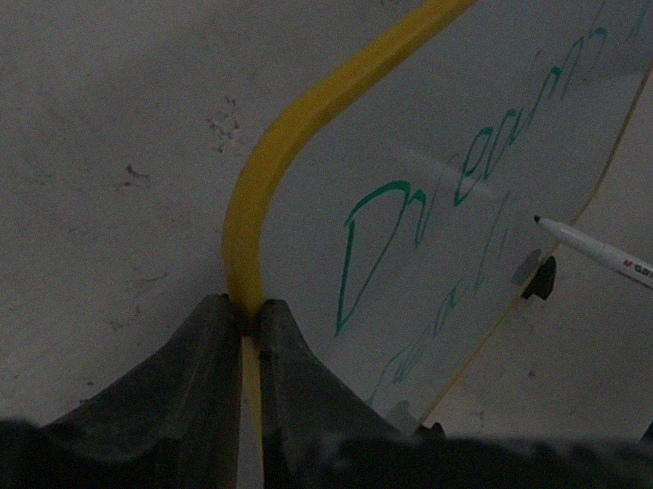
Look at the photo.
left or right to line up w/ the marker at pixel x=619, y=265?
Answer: right
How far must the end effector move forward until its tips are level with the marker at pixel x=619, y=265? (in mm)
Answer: 91
